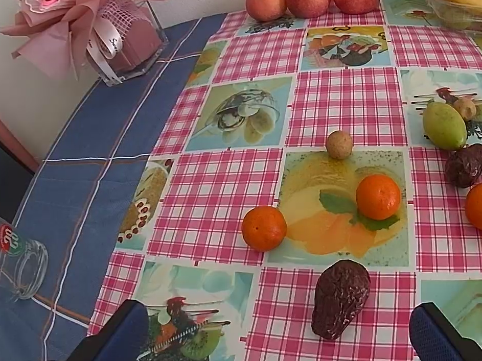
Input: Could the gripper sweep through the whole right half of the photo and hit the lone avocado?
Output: Yes
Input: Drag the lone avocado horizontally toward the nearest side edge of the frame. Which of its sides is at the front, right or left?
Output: Right
